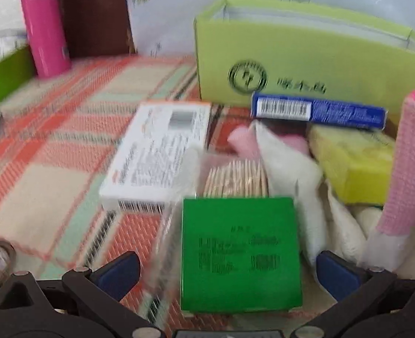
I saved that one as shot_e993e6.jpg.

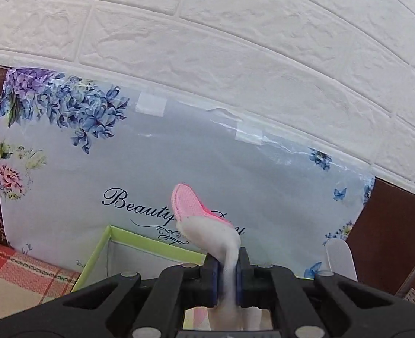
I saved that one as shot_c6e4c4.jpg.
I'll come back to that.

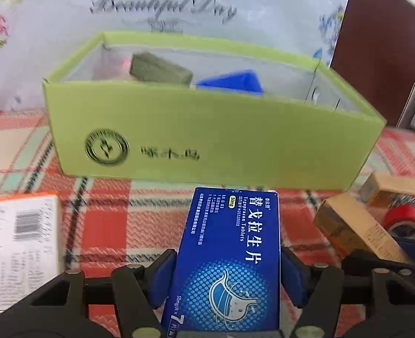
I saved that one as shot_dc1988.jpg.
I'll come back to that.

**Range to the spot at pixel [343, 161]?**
About 0.23m.

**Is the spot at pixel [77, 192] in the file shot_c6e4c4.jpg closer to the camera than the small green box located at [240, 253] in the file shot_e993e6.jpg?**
No.

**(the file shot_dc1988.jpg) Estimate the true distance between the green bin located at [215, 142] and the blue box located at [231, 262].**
About 0.10m.

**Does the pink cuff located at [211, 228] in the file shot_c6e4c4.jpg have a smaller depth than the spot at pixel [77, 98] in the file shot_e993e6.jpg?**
Yes.

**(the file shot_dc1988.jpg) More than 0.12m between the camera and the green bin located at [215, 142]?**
Yes.

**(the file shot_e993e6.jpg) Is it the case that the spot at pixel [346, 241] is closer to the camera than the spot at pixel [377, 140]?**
Yes.

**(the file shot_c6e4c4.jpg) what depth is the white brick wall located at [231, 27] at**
About 0.27m.

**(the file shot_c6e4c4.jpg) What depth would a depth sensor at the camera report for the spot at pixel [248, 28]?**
About 0.27m.

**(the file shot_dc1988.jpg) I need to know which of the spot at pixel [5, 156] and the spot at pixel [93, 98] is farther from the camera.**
The spot at pixel [5, 156].

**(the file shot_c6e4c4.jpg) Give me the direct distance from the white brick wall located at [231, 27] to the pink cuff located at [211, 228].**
About 0.23m.

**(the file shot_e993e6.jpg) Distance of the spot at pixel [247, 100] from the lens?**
About 0.27m.

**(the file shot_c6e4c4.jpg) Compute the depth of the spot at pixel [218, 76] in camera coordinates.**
About 0.29m.

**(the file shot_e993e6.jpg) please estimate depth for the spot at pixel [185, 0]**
About 0.35m.

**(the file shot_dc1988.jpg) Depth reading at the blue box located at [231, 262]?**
About 0.13m.

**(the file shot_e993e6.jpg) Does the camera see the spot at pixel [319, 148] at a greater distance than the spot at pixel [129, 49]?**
No.

